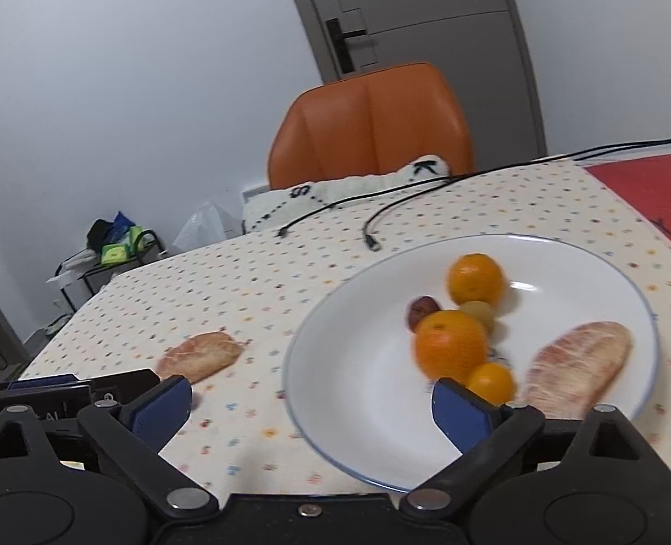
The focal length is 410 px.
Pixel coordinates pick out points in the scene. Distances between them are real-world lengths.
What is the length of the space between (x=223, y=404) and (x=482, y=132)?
5.497 ft

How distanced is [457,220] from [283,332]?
213 millimetres

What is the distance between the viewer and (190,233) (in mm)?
1650

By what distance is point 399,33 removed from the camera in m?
1.45

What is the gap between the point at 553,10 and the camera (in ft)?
3.47

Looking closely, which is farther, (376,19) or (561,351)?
(376,19)

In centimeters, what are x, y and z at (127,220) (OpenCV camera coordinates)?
(-103.8, -27.1, 187.1)

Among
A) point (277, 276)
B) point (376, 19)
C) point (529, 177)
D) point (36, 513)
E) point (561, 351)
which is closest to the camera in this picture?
point (36, 513)

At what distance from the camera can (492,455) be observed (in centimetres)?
7.0

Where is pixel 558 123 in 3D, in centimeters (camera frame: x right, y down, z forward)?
(89.2, -59.5, 139.2)

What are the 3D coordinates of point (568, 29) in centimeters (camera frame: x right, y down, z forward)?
(78.2, -80.2, 102.5)

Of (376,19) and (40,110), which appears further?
(40,110)

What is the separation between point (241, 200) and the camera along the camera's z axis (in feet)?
6.03

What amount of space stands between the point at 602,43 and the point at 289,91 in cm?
121.5

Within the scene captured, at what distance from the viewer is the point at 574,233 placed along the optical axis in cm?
32.9

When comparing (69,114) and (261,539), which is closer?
(261,539)

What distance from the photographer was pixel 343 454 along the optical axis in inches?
6.63

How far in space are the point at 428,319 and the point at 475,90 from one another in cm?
162.2

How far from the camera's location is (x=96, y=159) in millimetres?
1758

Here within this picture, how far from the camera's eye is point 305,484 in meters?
0.20

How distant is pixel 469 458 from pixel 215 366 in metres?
0.27

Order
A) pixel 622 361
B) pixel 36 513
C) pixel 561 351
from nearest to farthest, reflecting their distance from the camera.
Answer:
pixel 36 513, pixel 622 361, pixel 561 351

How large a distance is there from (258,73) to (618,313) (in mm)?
1691
